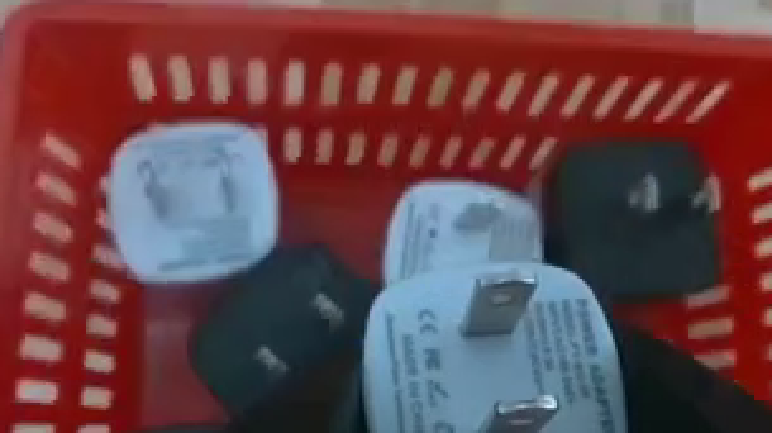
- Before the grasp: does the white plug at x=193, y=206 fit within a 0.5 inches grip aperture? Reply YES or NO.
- NO
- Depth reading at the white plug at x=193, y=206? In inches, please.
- Depth: 5.9 inches.
